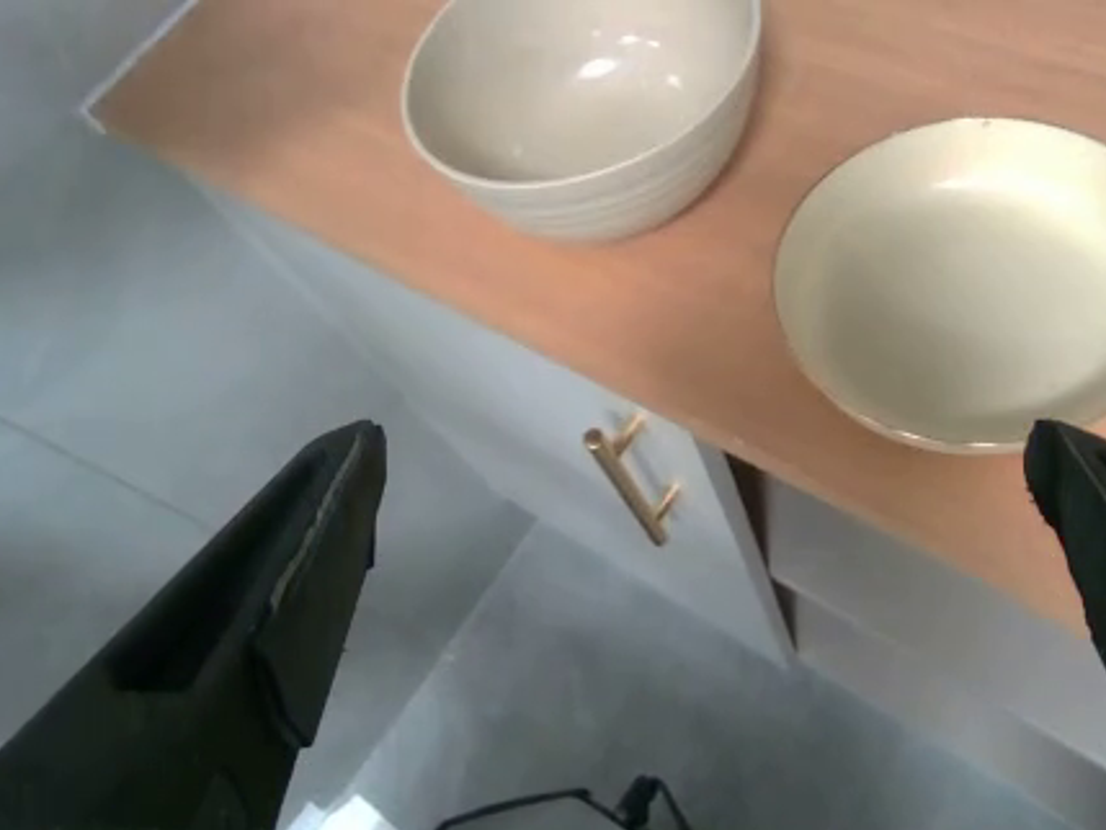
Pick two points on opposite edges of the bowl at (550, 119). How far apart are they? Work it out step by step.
Actual size ≈ 14.7 cm
Edges: (406, 119), (746, 119)
Size in pixels = 746 - 406 = 340 px
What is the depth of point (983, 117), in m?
0.376
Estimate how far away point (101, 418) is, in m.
0.563
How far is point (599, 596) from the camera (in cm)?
109.4
